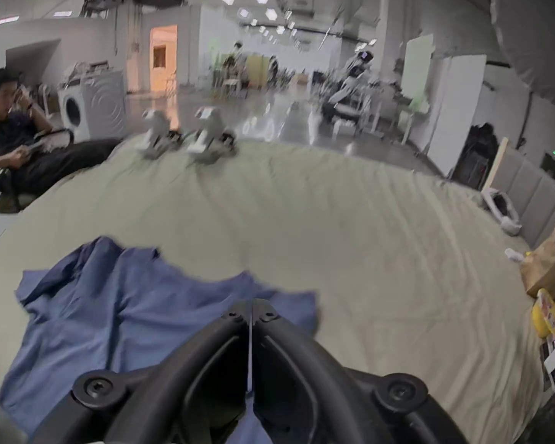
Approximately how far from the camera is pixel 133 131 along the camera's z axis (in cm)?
222.8

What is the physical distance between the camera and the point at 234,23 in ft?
15.018

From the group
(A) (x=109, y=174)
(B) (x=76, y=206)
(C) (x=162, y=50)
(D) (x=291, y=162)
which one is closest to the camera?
(B) (x=76, y=206)

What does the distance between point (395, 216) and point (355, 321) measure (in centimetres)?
38.7

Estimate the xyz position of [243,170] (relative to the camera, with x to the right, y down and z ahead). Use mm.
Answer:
(-104, -159, 657)

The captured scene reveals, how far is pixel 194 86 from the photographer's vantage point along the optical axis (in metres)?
5.324

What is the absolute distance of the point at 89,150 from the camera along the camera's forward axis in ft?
1.802

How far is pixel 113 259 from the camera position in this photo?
28.6cm

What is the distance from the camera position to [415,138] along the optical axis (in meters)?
3.357

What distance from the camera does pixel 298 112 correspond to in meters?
4.063

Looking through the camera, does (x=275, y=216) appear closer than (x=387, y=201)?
Yes

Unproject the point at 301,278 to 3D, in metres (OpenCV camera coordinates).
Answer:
(0.044, 0.099, 0.375)

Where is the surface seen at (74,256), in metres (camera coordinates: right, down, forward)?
(-0.326, 0.065, 0.245)

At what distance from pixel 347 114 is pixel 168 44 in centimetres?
577.0

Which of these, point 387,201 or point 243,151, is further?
point 243,151

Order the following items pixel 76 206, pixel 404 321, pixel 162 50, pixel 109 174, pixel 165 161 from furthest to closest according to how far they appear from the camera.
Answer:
pixel 162 50
pixel 165 161
pixel 109 174
pixel 76 206
pixel 404 321

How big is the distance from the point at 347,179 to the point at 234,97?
5.073 metres

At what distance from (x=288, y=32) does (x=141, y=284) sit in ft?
23.375

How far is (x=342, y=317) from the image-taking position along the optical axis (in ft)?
1.057

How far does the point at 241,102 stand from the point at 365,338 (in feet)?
16.309

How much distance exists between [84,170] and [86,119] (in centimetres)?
156.9

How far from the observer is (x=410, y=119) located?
132.19 inches
